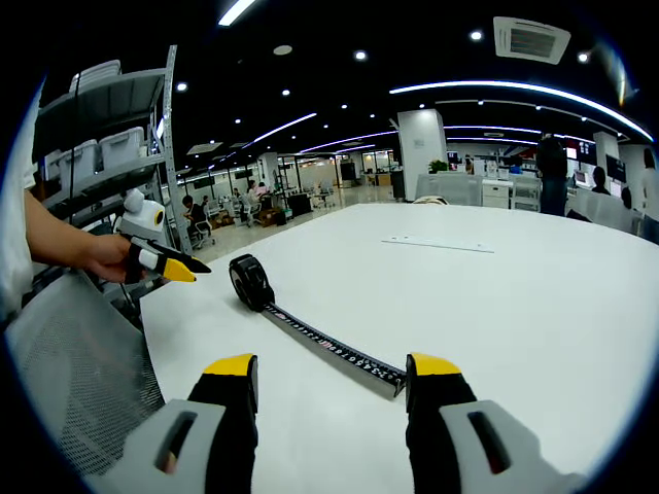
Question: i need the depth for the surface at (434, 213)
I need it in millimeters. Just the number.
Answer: 809

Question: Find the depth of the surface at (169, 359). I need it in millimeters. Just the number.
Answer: 229

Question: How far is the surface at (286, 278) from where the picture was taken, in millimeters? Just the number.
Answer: 449

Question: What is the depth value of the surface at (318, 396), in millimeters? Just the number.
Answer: 181

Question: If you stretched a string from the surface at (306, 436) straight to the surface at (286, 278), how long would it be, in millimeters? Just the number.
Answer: 337

